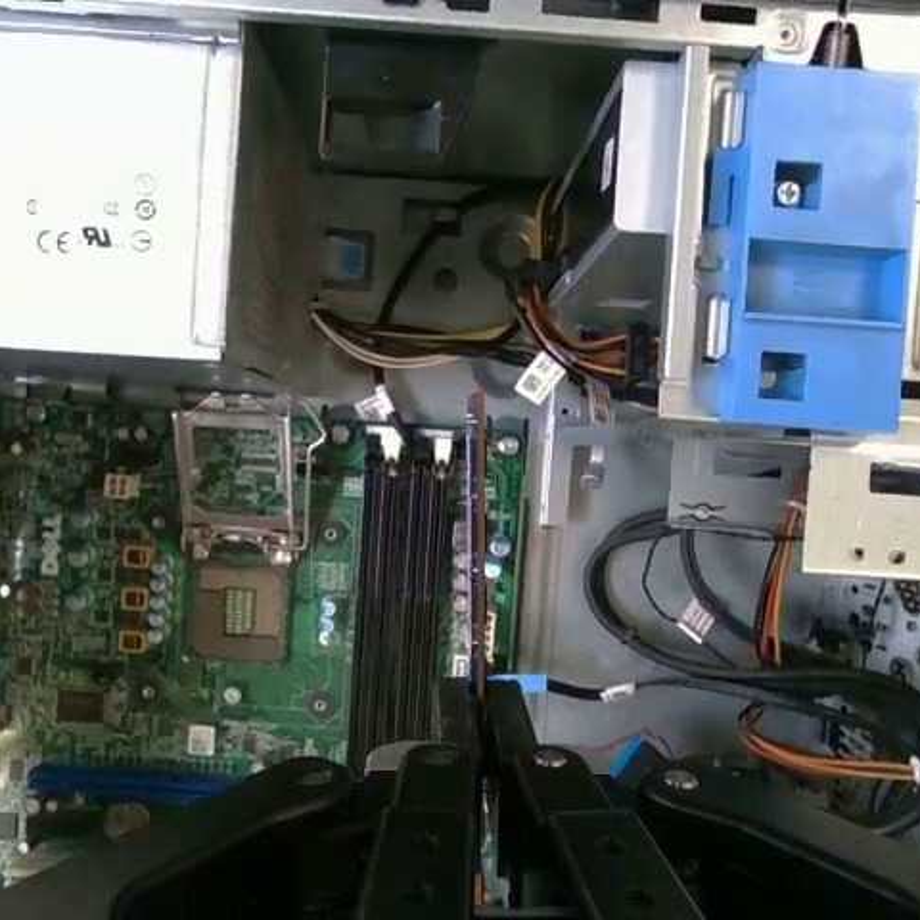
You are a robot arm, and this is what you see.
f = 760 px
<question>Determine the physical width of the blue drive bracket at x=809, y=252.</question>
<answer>It measures about 4.6 centimetres.</answer>
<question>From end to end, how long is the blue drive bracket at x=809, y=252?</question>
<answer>It measures roughly 8.2 centimetres.</answer>
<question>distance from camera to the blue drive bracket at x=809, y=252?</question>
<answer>Approximately 17.6 centimetres.</answer>
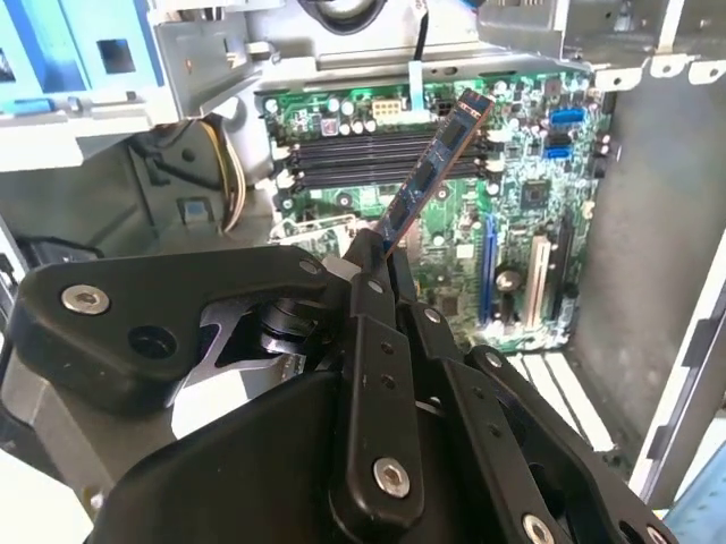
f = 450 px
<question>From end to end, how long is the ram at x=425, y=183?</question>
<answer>It measures roughly 5.6 centimetres.</answer>
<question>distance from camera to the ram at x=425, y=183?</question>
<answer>Approximately 14.6 centimetres.</answer>
